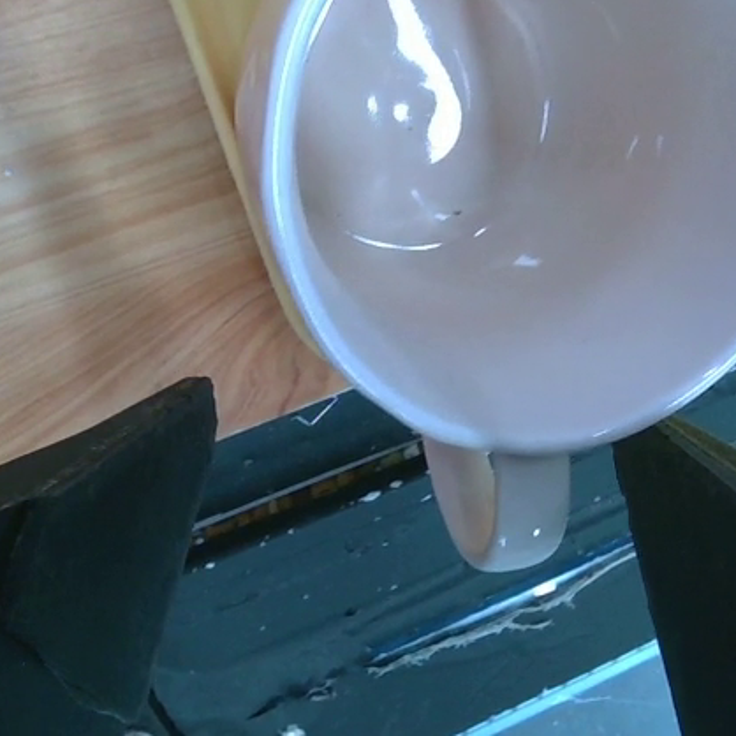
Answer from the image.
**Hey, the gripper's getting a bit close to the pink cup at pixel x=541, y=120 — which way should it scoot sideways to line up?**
Right.

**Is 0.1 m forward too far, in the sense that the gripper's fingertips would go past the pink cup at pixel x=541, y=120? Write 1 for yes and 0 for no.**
1

